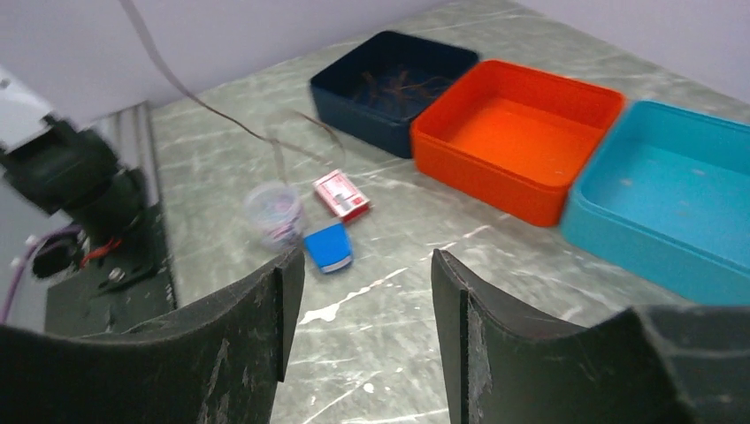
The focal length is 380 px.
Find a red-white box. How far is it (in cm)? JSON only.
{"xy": [340, 193], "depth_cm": 44.1}
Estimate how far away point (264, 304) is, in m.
0.10
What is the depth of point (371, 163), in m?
0.49
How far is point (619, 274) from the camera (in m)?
0.35
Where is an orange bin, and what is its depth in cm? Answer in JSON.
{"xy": [508, 132], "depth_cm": 49.6}
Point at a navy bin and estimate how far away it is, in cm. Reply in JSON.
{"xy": [381, 84], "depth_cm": 60.9}
